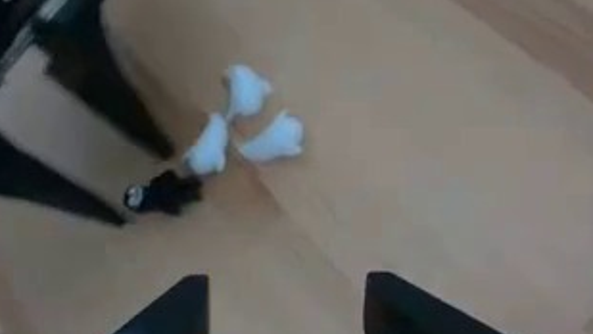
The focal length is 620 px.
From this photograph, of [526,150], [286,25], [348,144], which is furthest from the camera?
[286,25]

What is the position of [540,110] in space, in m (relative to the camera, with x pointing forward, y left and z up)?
(0.243, -0.090, 0.021)

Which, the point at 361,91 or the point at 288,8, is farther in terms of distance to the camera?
the point at 288,8

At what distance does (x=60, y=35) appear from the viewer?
0.245m

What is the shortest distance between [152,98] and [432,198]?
141 mm

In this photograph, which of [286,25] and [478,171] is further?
[286,25]

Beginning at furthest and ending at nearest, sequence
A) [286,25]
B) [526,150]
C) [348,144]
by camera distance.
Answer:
1. [286,25]
2. [348,144]
3. [526,150]

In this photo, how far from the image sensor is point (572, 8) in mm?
253

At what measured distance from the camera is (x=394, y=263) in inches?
9.44

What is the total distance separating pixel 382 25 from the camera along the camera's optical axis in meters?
0.275

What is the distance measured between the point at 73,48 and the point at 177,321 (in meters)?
0.196

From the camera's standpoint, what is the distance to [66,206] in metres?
0.248

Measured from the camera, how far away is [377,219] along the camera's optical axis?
0.811 feet

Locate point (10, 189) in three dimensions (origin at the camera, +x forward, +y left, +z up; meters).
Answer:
(0.234, 0.112, -0.009)

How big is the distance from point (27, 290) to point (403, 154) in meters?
0.185

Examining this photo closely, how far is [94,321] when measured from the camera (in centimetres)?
26.9

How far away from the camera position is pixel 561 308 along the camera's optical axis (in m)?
0.218

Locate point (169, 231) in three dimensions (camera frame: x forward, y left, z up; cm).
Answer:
(27.2, 5.7, -2.9)

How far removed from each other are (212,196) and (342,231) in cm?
6.1

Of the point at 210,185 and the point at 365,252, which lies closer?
the point at 365,252

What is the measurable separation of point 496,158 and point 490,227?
2.7cm

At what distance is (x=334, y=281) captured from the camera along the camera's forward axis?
0.801 feet

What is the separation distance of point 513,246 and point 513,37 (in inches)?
3.31
